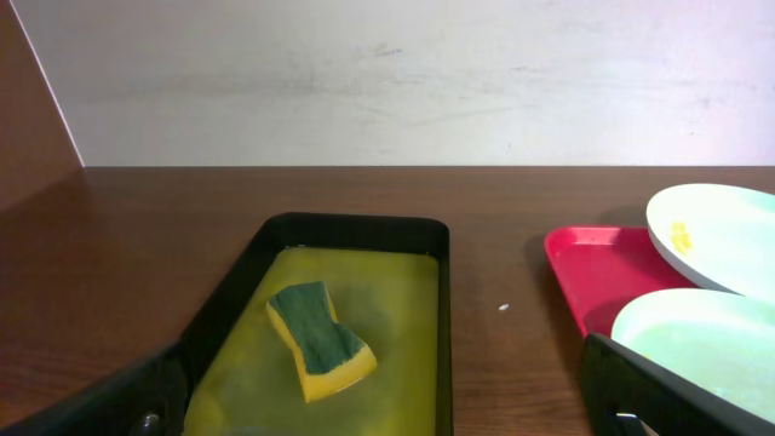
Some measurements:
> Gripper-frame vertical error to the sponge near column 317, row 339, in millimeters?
Shift 129 millimeters down.
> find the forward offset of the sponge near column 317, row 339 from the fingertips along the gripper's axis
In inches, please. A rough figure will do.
Still 6 inches.
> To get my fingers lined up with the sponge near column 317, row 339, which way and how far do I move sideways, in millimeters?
From here, 50 millimeters left.
